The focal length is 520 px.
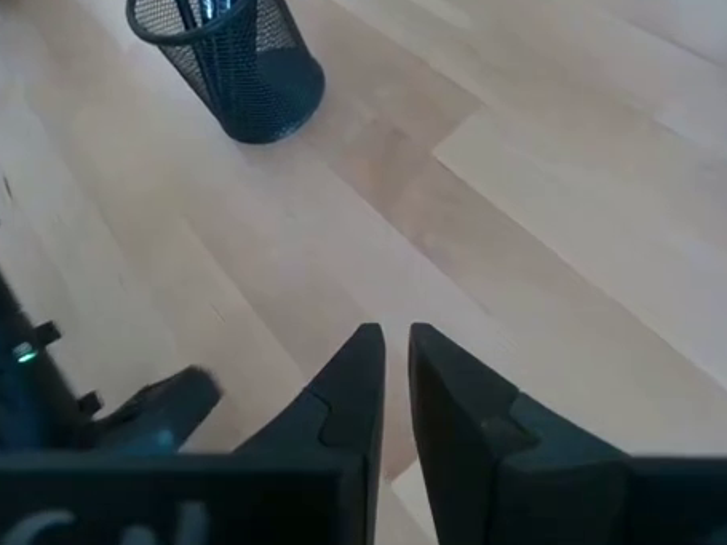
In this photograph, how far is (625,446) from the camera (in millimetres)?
241

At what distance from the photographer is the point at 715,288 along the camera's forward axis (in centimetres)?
25.4

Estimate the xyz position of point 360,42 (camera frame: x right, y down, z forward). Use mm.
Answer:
(-2, -168, 373)

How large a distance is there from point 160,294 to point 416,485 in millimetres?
201

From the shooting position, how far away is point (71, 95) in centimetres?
44.7

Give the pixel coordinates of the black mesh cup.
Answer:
(234,59)

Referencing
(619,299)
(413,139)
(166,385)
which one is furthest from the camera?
(413,139)

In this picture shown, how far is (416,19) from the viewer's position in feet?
1.202

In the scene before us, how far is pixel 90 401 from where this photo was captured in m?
0.246

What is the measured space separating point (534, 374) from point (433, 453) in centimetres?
19.1

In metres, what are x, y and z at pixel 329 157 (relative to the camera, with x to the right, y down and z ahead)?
(-0.023, -0.077, 0.342)

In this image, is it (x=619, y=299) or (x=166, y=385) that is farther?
(x=619, y=299)

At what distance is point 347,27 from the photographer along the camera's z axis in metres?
0.382

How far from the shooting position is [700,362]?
9.64 inches

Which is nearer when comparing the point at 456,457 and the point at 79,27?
the point at 456,457

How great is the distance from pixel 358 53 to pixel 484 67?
93mm

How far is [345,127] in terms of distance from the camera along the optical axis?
1.141 ft

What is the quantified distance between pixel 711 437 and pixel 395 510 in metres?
0.148
